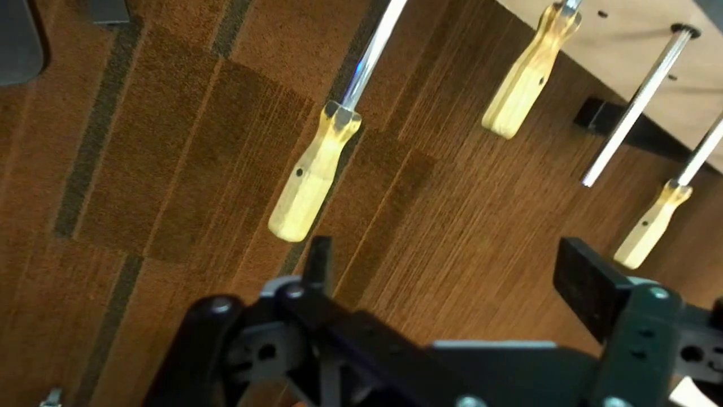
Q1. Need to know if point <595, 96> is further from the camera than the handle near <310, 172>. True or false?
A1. true

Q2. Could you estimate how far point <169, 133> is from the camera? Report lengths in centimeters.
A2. around 108.3 centimeters

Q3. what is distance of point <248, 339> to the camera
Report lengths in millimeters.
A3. around 110 millimeters

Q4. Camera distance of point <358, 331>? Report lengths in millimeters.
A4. around 91 millimeters

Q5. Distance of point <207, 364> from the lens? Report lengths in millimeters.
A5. around 87 millimeters

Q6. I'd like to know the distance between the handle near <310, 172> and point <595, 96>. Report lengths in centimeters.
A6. around 142.6 centimeters

